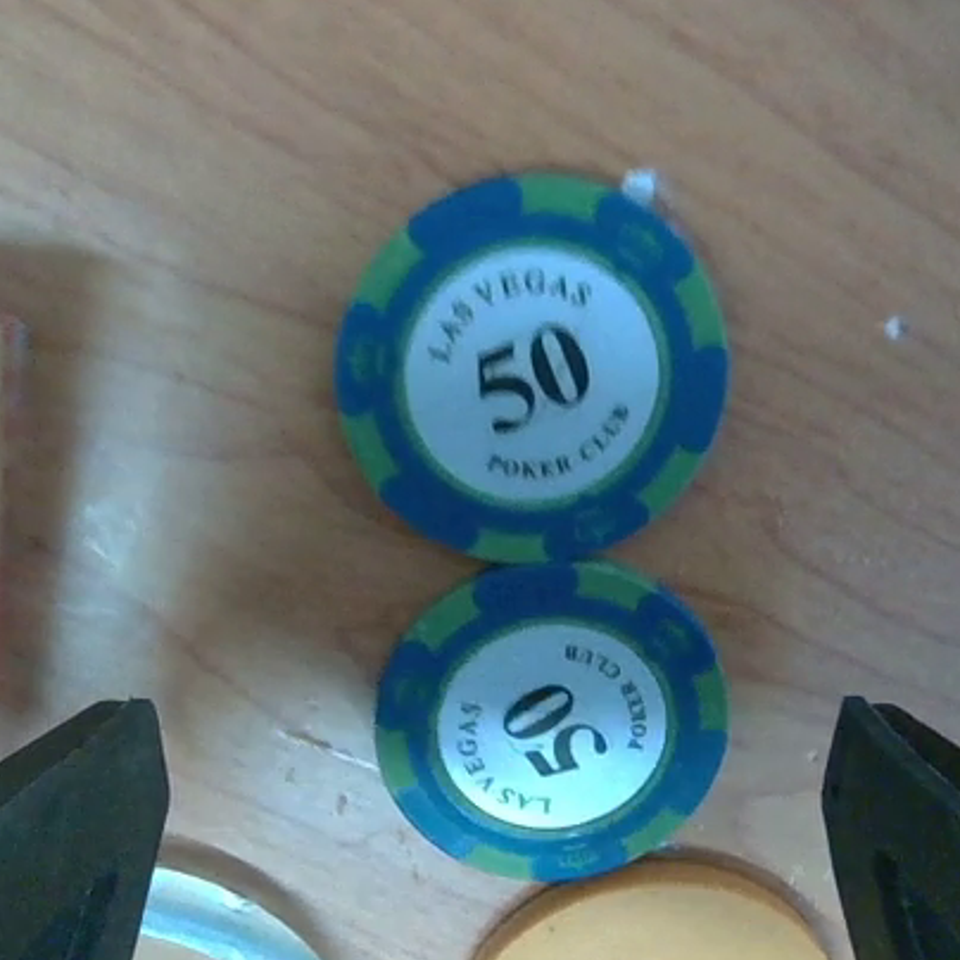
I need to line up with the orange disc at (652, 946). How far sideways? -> right 0.7 inches
